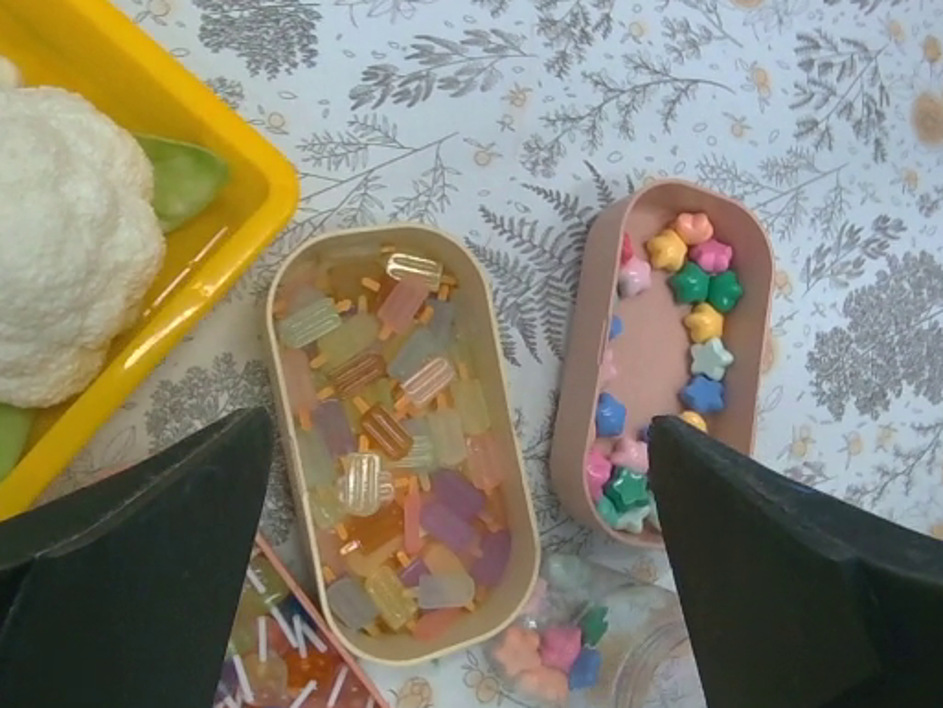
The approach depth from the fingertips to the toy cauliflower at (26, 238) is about 0.088 m.
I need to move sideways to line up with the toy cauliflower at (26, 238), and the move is 0.138 m left.
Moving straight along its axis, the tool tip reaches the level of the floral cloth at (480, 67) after 0.280 m.
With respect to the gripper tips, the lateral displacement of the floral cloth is 0.009 m right.
